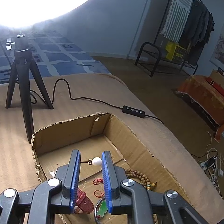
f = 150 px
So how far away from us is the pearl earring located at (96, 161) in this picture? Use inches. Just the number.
4.7
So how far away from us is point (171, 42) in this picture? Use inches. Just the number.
71.0
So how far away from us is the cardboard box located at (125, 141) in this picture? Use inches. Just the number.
11.0
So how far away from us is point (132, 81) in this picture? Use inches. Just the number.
57.9
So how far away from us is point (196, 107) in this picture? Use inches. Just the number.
56.7
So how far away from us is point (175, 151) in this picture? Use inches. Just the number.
14.3
